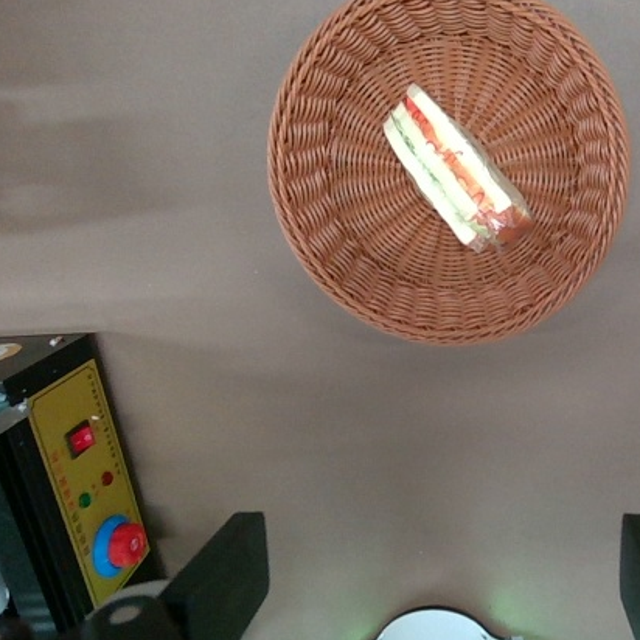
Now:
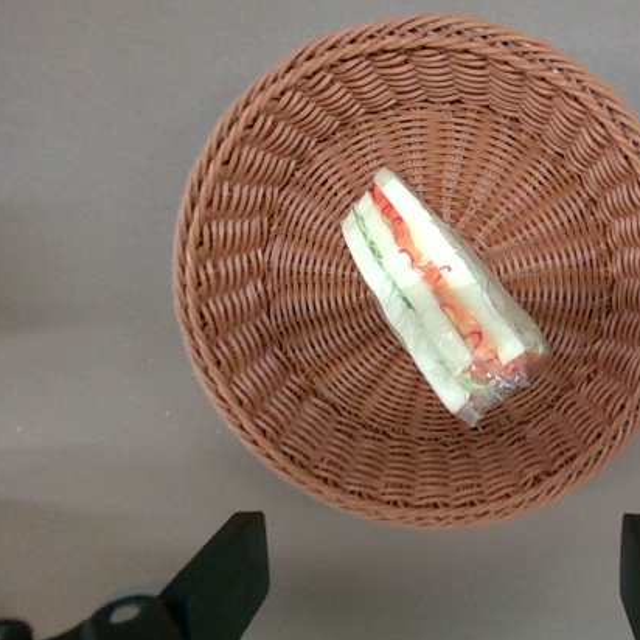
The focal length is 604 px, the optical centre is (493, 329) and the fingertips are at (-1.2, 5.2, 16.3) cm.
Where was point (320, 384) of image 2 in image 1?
[368, 246]
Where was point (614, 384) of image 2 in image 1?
[578, 241]
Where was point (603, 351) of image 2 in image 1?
[571, 220]
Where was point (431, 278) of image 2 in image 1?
[449, 160]
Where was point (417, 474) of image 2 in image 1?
[438, 310]
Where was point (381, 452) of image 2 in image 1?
[412, 295]
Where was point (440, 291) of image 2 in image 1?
[455, 168]
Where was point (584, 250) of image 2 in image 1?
[558, 145]
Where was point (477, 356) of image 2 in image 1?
[481, 208]
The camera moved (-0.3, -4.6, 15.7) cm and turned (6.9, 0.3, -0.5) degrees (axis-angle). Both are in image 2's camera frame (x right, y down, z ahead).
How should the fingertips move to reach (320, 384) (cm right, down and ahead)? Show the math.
Same point in image 1: (368, 246)
Lens distortion: small
With the camera's turn undone = (368, 246) rotated by (-6.9, -0.3, 0.5) degrees = (366, 318)
Parallax in y = 318 − 384 = -66 px
Pixels from centre = 318 − 329 = -11 px
Depth = (focal length × move down − pixels from centre × move ahead) ÷ parallax = (604 × (-4.6) − (-11) × 15.7) ÷ (-66) = (-2778.4 − (-172.7)) ÷ (-66) = -2605.7 ÷ (-66) = 39.5 cm
Right of the camera = (x − centre x) × depth ÷ focal length = (320 − 493) × 39.5 ÷ 604 = -11.3 cm
Down from the camera = (y − centre y) × depth ÷ focal length = (384 − 329) × 39.5 ÷ 604 = 3.6 cm
From the fingertips = (right, down, depth) − fingertips = (-11.3, 3.6, 39.5) − (-1.2, 5.2, 16.3) = (-10.1, -1.6, 23.2) cm
Between the fingers? no
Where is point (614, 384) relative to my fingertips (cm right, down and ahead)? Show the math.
Same point in image 1: (578, 241)
Lens distortion: small
With the camera's turn undone = (578, 241) rotated by (-6.9, -0.3, 0.5) degrees = (574, 315)
Parallax in y = 315 − 384 = -69 px
Pixels from centre = 315 − 329 = -14 px
Depth = (focal length × move down − pixels from centre × move ahead) ÷ parallax = (604 × (-4.6) − (-14) × 15.7) ÷ (-69) = (-2778.4 − (-219.8)) ÷ (-69) = -2558.6 ÷ (-69) = 37.1 cm
Right of the camera = (x − centre x) × depth ÷ focal length = (614 − 493) × 37.1 ÷ 604 = 7.4 cm
Down from the camera = (y − centre y) × depth ÷ focal length = (384 − 329) × 37.1 ÷ 604 = 3.4 cm
From the fingertips = (right, down, depth) − fingertips = (7.4, 3.4, 37.1) − (-1.2, 5.2, 16.3) = (8.6, -1.8, 20.8) cm
Between the fingers? no
